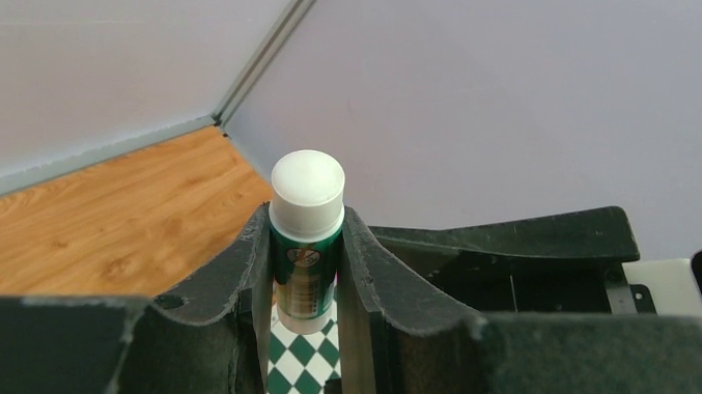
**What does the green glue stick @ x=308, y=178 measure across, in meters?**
Approximately 0.016m.

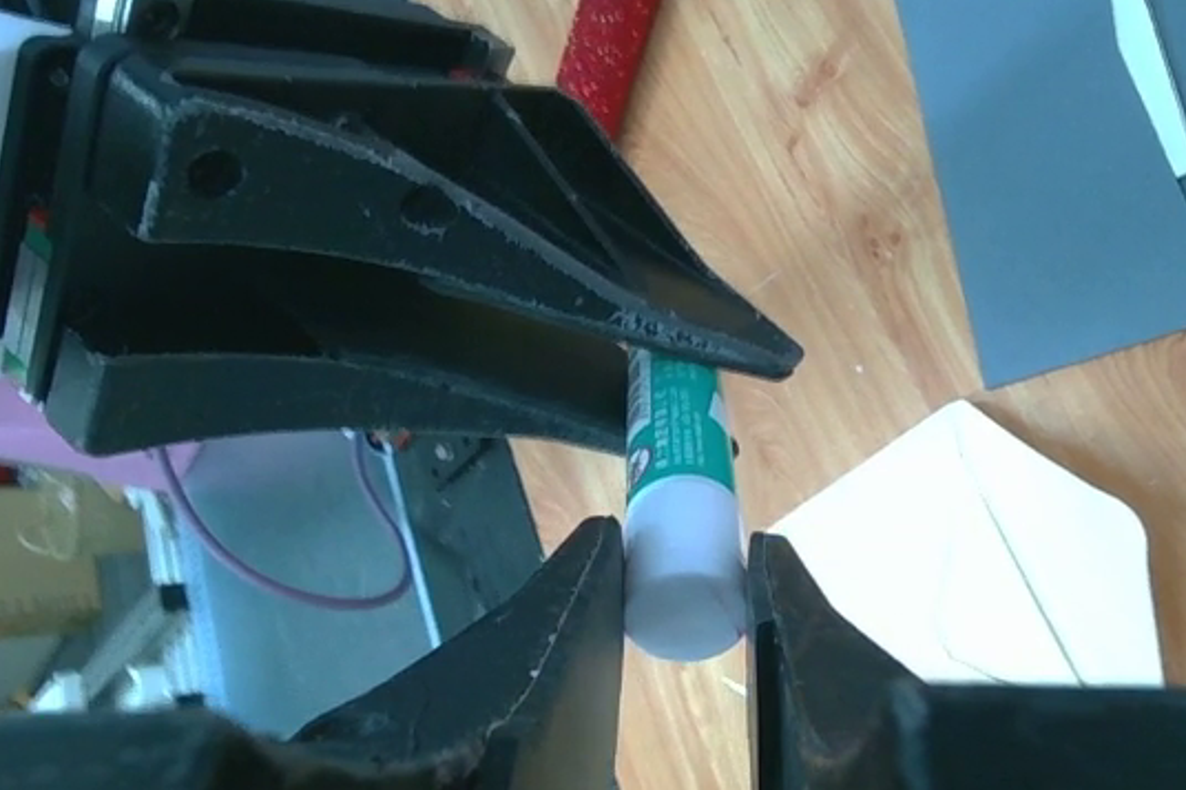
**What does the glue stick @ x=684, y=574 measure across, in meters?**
Approximately 0.018m.

